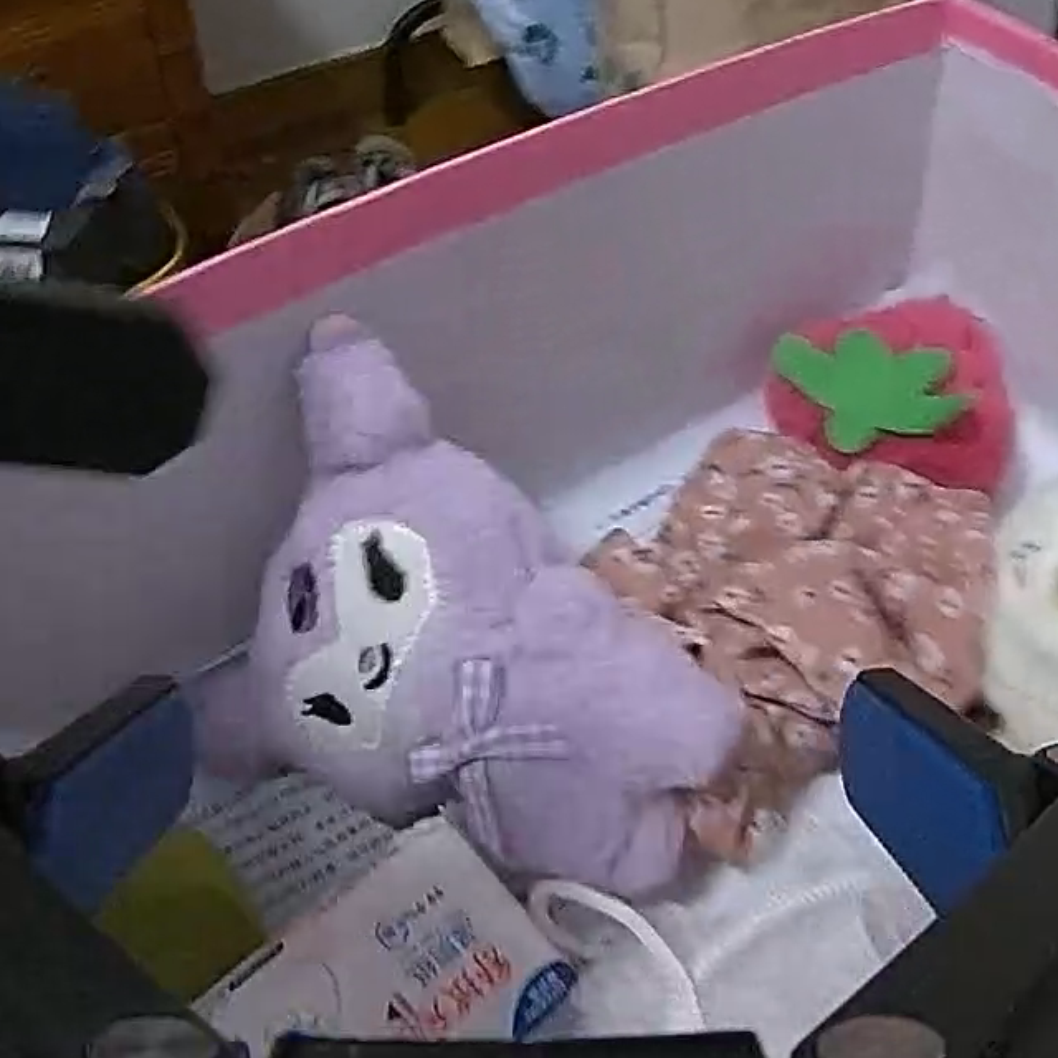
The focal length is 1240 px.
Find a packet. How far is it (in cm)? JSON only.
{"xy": [395, 957], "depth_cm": 20.0}
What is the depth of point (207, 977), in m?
0.193
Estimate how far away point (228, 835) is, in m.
0.236
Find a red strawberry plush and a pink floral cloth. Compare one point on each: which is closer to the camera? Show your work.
Red strawberry plush: pixel (891, 387), depth ≈ 29.2 cm
Pink floral cloth: pixel (792, 561), depth ≈ 24.2 cm
Depths: 24.2 < 29.2
Answer: pink floral cloth
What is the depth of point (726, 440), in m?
0.279
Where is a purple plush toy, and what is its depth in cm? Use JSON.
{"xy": [462, 643], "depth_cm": 22.7}
